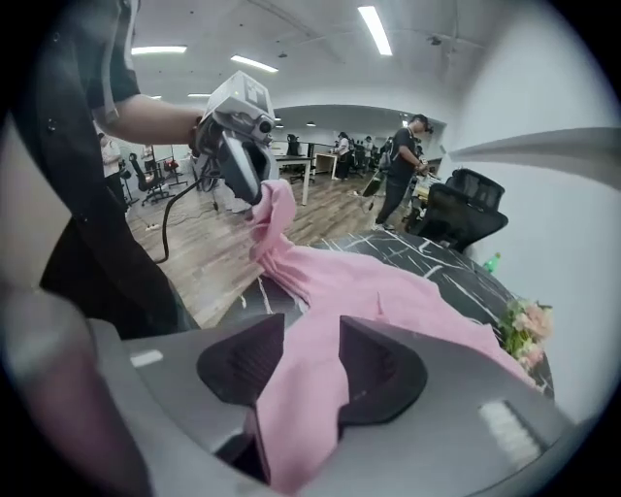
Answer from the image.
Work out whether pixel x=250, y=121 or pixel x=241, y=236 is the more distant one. pixel x=241, y=236
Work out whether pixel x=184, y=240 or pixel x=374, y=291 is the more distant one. pixel x=184, y=240
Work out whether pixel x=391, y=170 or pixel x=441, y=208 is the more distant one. pixel x=391, y=170
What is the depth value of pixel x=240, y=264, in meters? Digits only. 1.21
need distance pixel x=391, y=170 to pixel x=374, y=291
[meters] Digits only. 1.68
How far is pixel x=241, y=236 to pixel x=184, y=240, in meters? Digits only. 0.71
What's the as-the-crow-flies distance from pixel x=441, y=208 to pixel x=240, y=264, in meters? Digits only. 1.57
